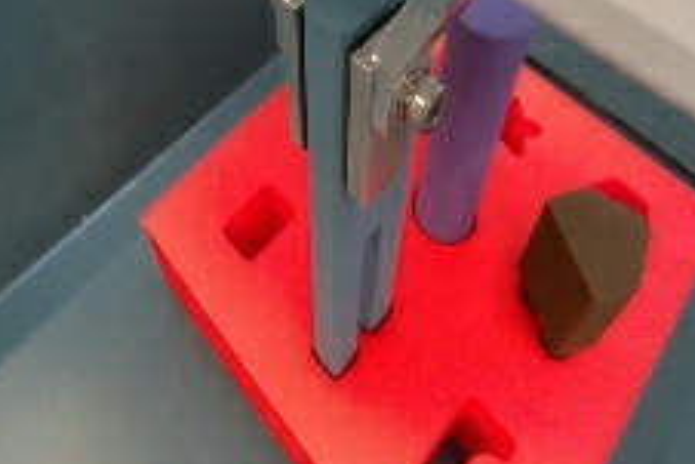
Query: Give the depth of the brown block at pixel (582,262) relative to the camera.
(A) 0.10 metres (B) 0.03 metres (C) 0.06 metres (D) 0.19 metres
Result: D
